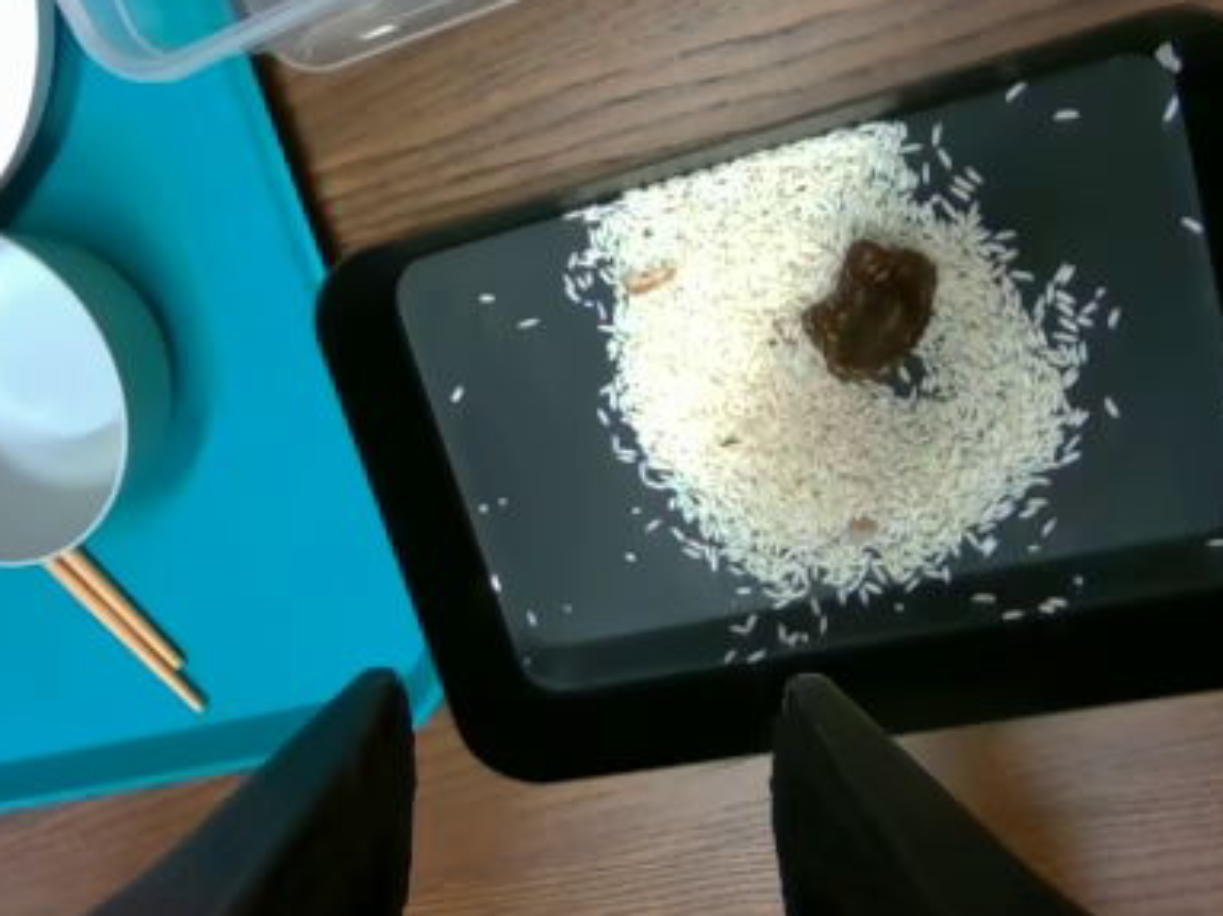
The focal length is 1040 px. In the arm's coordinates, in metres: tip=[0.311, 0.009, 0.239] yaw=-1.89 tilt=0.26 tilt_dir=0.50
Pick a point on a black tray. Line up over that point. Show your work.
Black tray: at (601, 675)
Going straight down, the gripper lands at: (741, 273)
Error right in the image: about -0.044 m
Error up in the image: about -0.149 m
Image right, in the arm's axes = (cos(yaw), sin(yaw)) = (cos(-1.89), sin(-1.89)) = (-0.314, -0.949)
Image up, in the arm's axes = (-sin(yaw), cos(yaw)) = (0.949, -0.314)
Move = error right * image right + error up * image up = -0.044 * (-0.314, -0.949) + (-0.149) * (0.949, -0.314) = (-0.128, 0.089) m
Goal = tip + move = (0.311, 0.009) + (-0.128, 0.089) = (0.183, 0.098) m
Length of the move = sqrt((-0.128)^2 + 0.089^2) = 0.156 m
Lined up already (within 0.02 m)? 0.156 >= 0.02, so no
